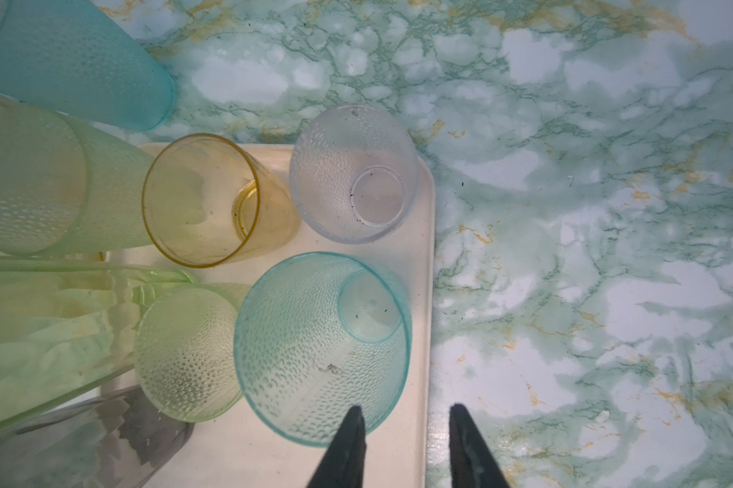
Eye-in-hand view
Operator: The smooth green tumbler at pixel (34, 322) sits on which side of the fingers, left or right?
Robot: left
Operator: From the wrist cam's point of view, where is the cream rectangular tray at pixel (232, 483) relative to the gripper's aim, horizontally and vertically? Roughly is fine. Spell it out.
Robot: left: one hundred thirty-nine millimetres and down: one hundred ninety-two millimetres
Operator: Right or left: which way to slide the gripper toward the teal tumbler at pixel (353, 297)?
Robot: left
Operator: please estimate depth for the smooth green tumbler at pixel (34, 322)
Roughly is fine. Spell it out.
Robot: one hundred forty-two millimetres
